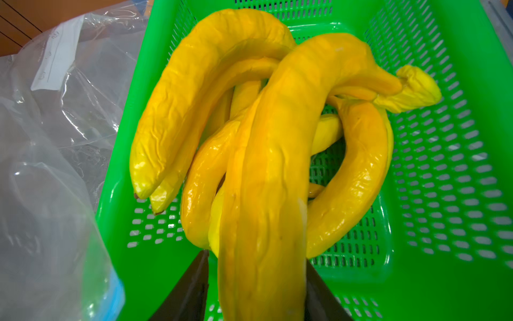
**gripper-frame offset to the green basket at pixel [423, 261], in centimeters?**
13.9 right; 4.9 down; 3.4 forward

